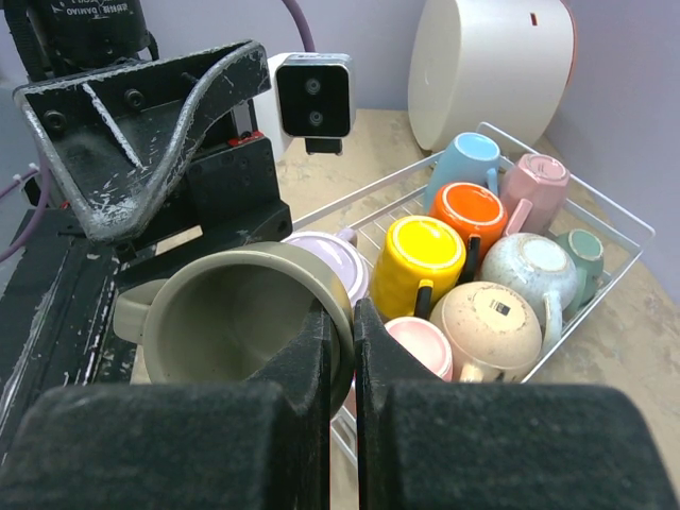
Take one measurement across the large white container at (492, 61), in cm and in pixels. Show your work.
True span ~ 26.4 cm
Opposite edges: (410, 75), (570, 75)
Apparent span = 570 - 410 = 160 px
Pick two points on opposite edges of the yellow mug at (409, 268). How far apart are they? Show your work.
True span ~ 7.8 cm
Opposite edges: (379, 257), (454, 284)
Apparent span = sqrt((454 - 379)**2 + (284 - 257)**2) = 80 px
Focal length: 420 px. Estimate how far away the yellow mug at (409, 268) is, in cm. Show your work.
Distance = focal length * true span / apparent span = 420 * 7.8 / 80 = 41.0 cm
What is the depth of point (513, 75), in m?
0.574
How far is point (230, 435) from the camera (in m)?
0.032
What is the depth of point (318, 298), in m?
0.126
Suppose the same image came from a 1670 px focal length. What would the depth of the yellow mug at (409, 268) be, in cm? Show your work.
Distance = focal length * true span / apparent span = 1670 * 7.8 / 80 = 162.8 cm
